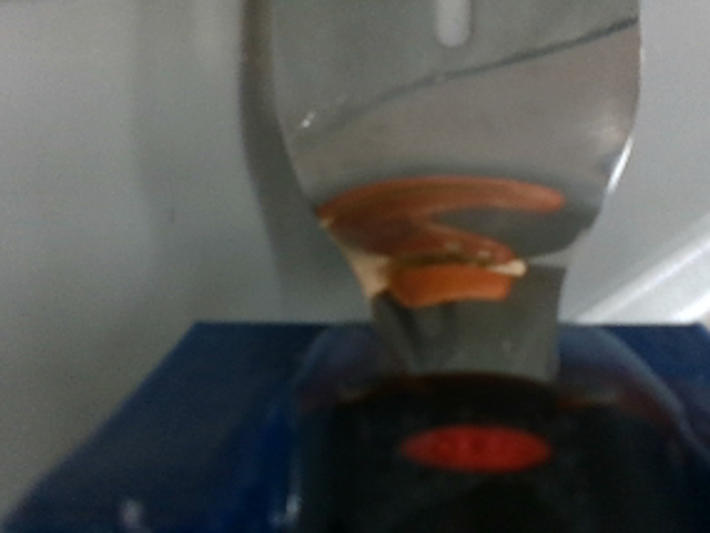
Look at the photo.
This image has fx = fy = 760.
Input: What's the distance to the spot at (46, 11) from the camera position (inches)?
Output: 4.3
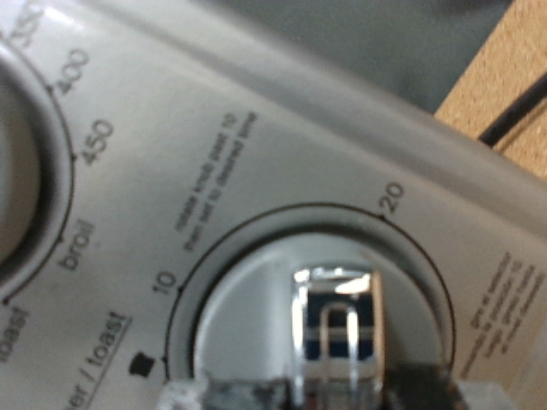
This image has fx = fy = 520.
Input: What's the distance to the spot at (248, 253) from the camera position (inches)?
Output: 2.9
